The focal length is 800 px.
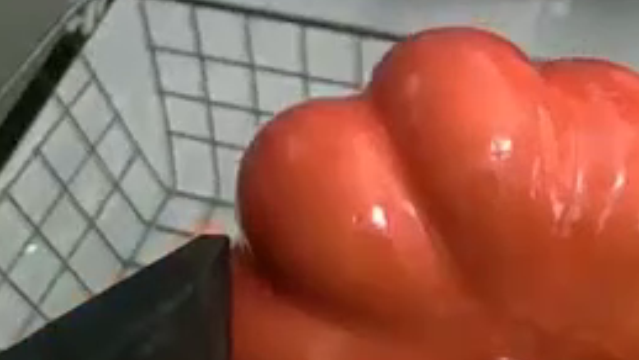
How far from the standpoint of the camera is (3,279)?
39.9 cm

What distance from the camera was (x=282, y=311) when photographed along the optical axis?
0.10 meters

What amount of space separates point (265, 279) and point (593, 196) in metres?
0.04

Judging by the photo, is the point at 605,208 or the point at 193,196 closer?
the point at 605,208

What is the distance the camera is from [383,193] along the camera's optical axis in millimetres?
97

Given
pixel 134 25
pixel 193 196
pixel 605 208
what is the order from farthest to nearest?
pixel 134 25
pixel 193 196
pixel 605 208

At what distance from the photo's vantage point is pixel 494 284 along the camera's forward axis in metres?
0.10

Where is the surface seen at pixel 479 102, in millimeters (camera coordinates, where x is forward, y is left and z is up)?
(96, -20, 10)

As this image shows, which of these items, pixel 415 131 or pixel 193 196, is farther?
pixel 193 196

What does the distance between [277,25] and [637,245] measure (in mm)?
486

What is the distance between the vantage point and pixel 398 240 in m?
0.10

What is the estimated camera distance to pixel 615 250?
9.5cm

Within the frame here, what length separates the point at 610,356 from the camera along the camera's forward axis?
9.9cm

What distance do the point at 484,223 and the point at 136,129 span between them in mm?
440

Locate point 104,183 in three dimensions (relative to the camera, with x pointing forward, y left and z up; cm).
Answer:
(48.9, 12.6, -0.1)

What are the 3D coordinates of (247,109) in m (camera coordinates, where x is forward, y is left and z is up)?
(0.479, 0.041, 0.042)

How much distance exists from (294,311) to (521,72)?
0.137 ft

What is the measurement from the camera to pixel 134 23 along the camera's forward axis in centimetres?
57.5

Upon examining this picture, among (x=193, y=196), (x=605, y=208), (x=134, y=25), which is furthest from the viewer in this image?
(x=134, y=25)

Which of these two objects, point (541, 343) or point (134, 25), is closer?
point (541, 343)

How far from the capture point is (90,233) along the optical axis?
1.534 ft

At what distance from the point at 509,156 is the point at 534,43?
0.46 m
